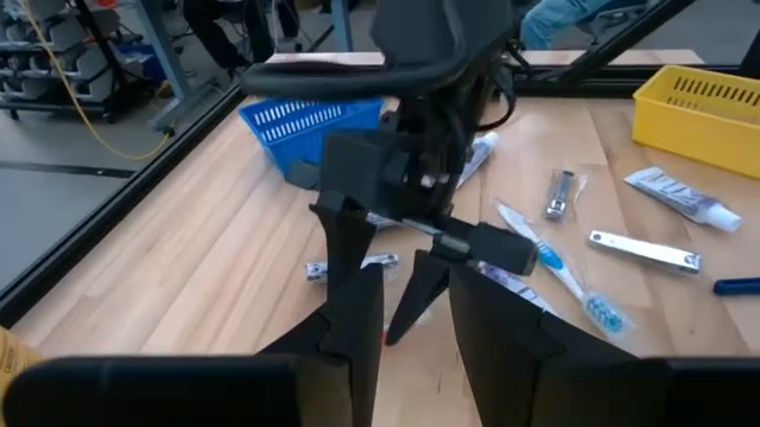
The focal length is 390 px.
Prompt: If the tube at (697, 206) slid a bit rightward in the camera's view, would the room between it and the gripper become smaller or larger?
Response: larger

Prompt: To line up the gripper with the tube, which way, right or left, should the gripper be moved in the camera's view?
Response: right

